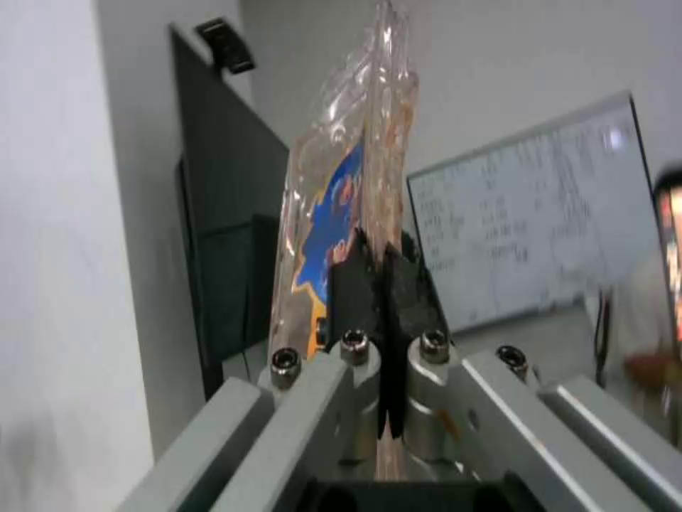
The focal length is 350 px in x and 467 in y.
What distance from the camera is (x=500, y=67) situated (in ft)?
8.52

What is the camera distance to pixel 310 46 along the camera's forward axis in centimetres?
291.1

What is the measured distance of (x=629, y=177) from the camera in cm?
245.3

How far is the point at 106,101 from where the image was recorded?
820 mm

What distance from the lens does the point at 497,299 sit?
2633mm

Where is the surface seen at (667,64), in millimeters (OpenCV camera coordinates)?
(2225, -1000, 2369)

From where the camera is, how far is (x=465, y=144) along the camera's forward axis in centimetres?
265.5

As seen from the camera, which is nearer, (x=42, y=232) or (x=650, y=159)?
(x=42, y=232)

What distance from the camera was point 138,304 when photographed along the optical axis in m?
0.82

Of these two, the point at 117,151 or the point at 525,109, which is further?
the point at 525,109

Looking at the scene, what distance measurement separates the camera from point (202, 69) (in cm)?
81.6

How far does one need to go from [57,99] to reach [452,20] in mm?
2630

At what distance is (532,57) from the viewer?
2549 millimetres

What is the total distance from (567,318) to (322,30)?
2630 millimetres

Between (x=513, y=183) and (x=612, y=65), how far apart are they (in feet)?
2.89

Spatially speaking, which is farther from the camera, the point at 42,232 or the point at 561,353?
the point at 561,353

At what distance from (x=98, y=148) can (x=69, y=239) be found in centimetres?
18.2

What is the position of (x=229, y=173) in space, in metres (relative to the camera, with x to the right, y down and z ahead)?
(-0.288, -0.161, 0.881)

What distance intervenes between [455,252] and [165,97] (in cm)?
220.6

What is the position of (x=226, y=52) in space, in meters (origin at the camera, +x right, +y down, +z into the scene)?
(-0.421, -0.558, 1.244)

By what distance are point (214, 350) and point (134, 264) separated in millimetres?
270
